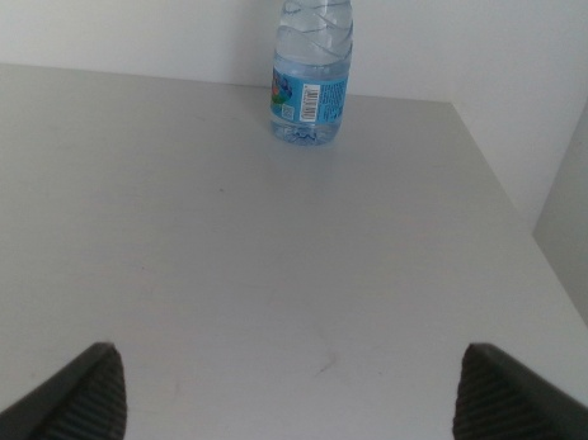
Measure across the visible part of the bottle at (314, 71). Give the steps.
True span ~ 6.2 cm
Edge pixels: (275, 68), (347, 74)
Span in the image = sqrt((347 - 275)**2 + (74 - 68)**2) = 72 px
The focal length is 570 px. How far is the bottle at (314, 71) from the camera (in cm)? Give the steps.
Depth = focal length * true span / span in the image = 570 * 6.2 / 72 = 49.1 cm
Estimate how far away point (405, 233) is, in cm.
42.9
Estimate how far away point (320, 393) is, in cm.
30.0
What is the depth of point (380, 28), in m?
0.595
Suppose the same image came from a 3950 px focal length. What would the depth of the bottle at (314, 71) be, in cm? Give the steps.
Depth = focal length * true span / span in the image = 3950 * 6.2 / 72 = 340.1 cm
